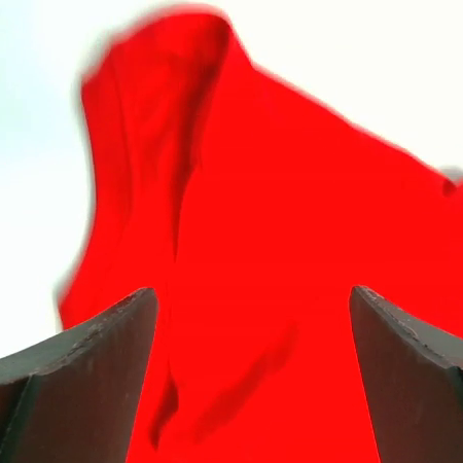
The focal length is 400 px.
> How far should the hand move laterally to line up with the red cloth at 247,205? Tell me briefly.
Approximately 0.5 centimeters left.
> Along the direction of approach, how far does the red cloth at 247,205 lie ahead of the tips? Tell me briefly.
Roughly 11.8 centimeters.
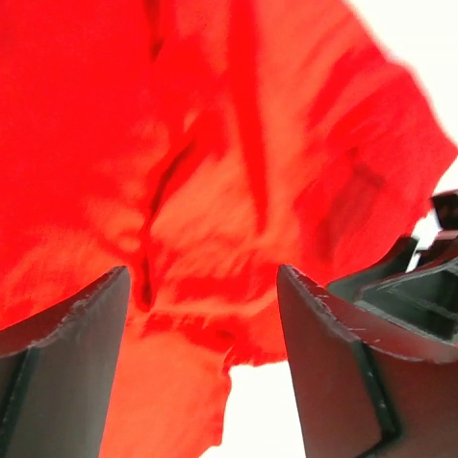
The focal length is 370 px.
> Along the direction of approach, how far does the red cloth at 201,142 lie ahead of the tips? Tell me briefly.
Roughly 11.2 centimeters.
